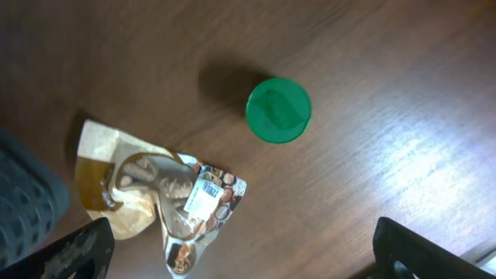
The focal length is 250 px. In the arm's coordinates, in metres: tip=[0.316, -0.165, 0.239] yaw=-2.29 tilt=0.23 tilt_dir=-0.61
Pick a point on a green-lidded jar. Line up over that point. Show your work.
Green-lidded jar: at (277, 105)
Where the gripper would land: (251, 128)
Error right in the picture ≈ 0.027 m
Error up in the picture ≈ 0.037 m
Picture right, in the arm's axes = (cos(yaw), sin(yaw)) = (cos(-2.29), sin(-2.29)) = (-0.659, -0.752)
Picture up, in the arm's axes = (-sin(yaw), cos(yaw)) = (0.752, -0.659)
Move = error right × picture right + error up × picture up = 0.027 × (-0.659, -0.752) + 0.037 × (0.752, -0.659) = (0.010, -0.045) m
Goal = tip + move = (0.316, -0.165) + (0.010, -0.045) = (0.326, -0.210) m
Distance to move = √(0.010² + (-0.045)²) = 0.046 m
Lined up already (within 0.02 m)? 0.046 ≥ 0.02, so no
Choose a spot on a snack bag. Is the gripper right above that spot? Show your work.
Snack bag: at (135, 177)
Where the gripper would land: (251, 128)
Error right in the picture ≈ -0.146 m
Error up in the picture ≈ -0.058 m
Picture right, in the arm's axes = (cos(yaw), sin(yaw)) = (cos(-2.29), sin(-2.29)) = (-0.659, -0.752)
Picture up, in the arm's axes = (-sin(yaw), cos(yaw)) = (0.752, -0.659)
Move = error right × picture right + error up × picture up = -0.146 × (-0.659, -0.752) + (-0.058) × (0.752, -0.659) = (0.053, 0.148) m
Goal = tip + move = (0.316, -0.165) + (0.053, 0.148) = (0.369, -0.017) m
Distance to move = √(0.053² + 0.148²) = 0.157 m
Lined up (within 0.02 m)? 0.157 ≥ 0.02, so no
